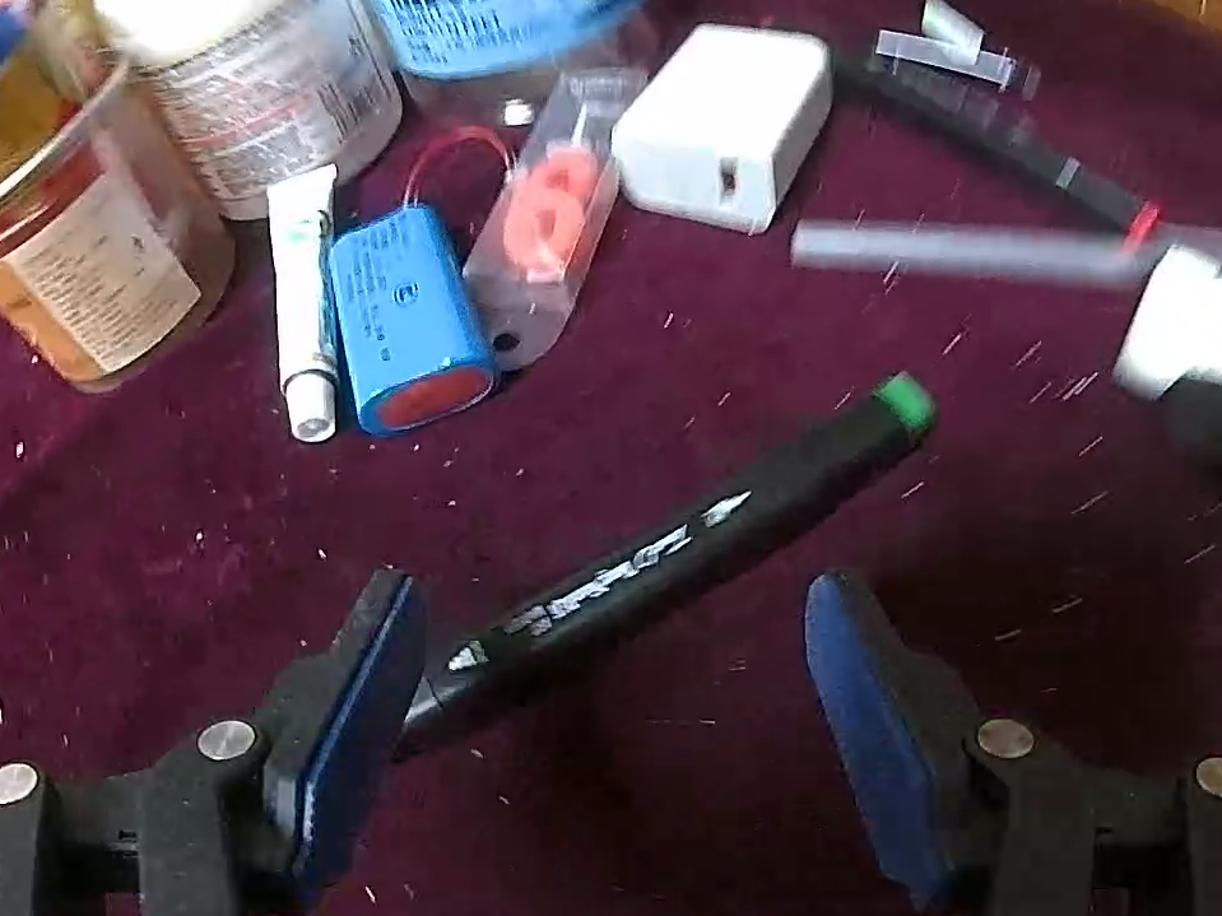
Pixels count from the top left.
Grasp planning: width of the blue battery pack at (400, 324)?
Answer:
3.5 cm
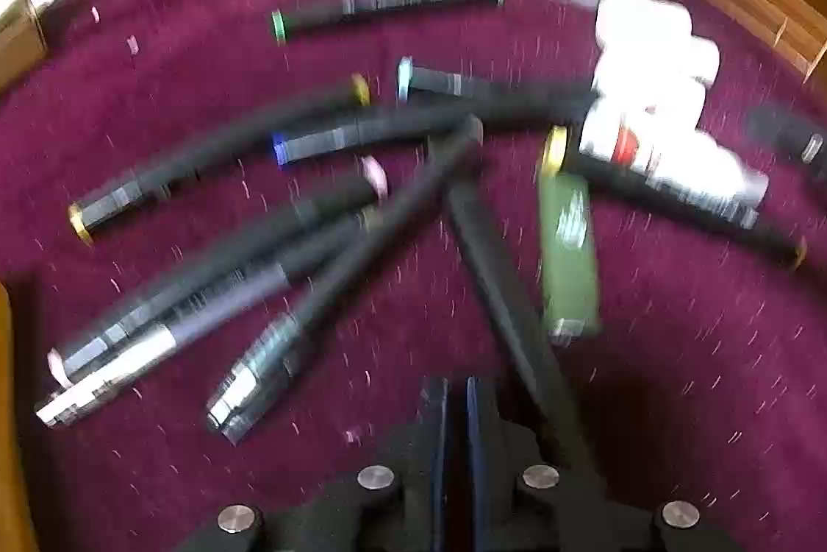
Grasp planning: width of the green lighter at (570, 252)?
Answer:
2.0 cm
